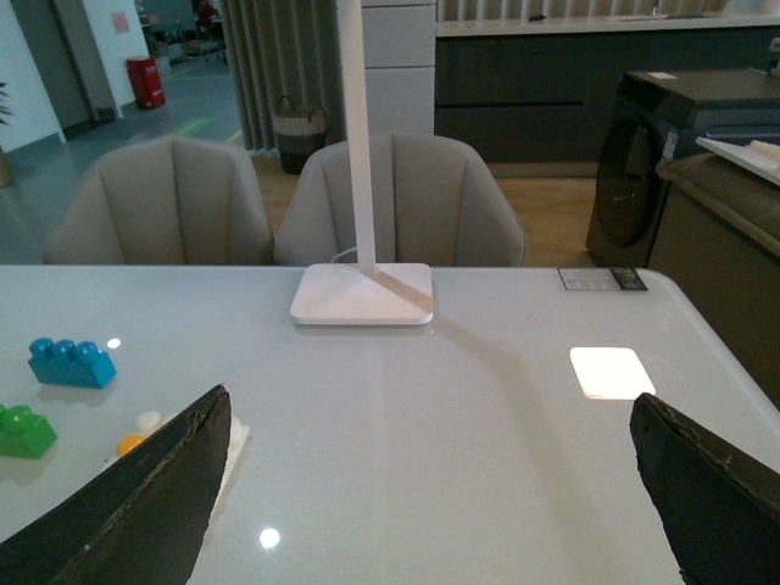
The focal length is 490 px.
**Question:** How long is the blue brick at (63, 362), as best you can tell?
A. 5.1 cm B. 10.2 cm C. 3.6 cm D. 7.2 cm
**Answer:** B. 10.2 cm

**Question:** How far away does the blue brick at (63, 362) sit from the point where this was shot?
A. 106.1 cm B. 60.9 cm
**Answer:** B. 60.9 cm

